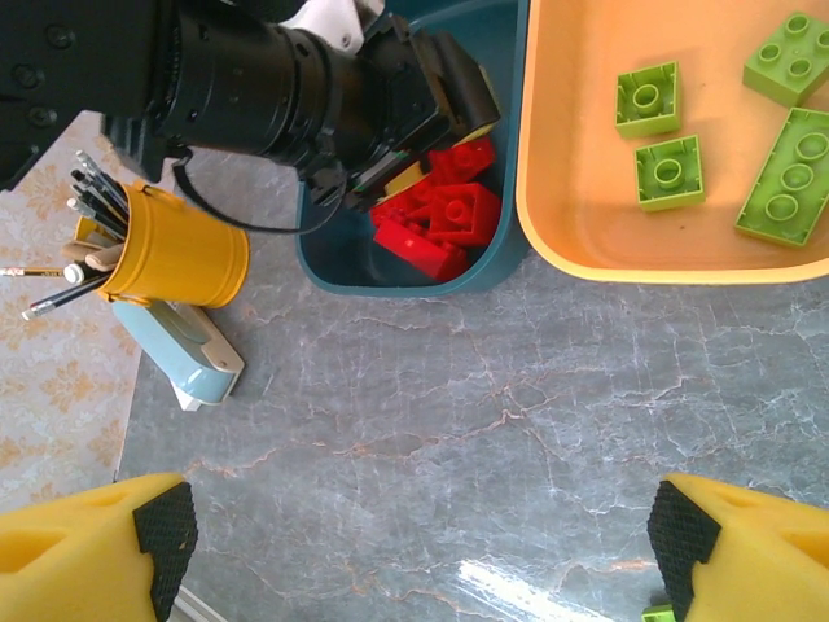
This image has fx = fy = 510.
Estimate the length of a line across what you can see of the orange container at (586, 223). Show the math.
True size ≈ 13.1 cm
Edges: (521, 141), (773, 141)
Apparent size = 773 − 521 = 252 px
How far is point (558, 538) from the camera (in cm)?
29.9
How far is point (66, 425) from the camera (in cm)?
58.5
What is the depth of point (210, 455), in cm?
48.2
